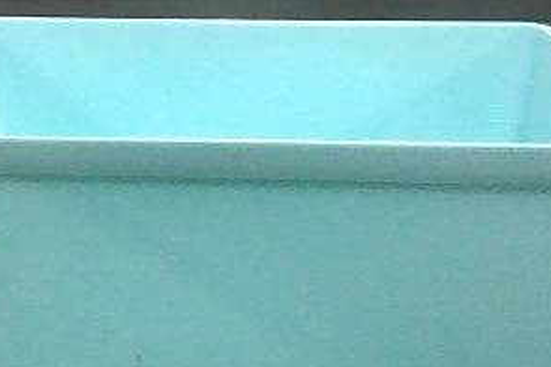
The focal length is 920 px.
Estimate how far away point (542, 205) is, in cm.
29.5
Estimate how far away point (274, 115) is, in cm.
52.3
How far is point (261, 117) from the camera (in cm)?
52.6
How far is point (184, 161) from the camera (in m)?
0.30
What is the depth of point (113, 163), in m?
0.31
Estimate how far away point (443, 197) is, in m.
0.30
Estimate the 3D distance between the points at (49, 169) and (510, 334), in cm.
16.7
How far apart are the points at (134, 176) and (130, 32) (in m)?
0.24
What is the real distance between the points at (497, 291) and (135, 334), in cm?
12.7
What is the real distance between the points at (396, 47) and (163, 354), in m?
0.26
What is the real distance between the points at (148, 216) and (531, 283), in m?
0.13
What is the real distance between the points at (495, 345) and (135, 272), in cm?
12.7
